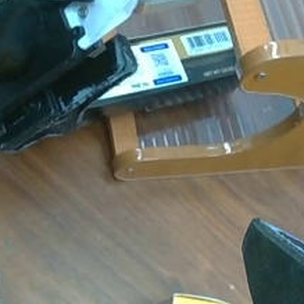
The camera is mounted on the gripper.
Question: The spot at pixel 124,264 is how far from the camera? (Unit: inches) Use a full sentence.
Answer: The range from the camera to the spot at pixel 124,264 is 15.9 in.

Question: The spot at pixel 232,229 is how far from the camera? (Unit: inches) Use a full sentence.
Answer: The range from the camera to the spot at pixel 232,229 is 17.4 in.

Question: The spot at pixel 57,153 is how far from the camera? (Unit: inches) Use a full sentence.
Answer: The range from the camera to the spot at pixel 57,153 is 16.8 in.

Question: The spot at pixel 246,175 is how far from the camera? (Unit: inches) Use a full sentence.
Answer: The range from the camera to the spot at pixel 246,175 is 18.4 in.

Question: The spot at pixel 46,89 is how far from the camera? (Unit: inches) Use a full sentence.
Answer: The range from the camera to the spot at pixel 46,89 is 11.7 in.

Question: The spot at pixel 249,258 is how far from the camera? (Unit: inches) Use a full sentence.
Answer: The range from the camera to the spot at pixel 249,258 is 5.9 in.

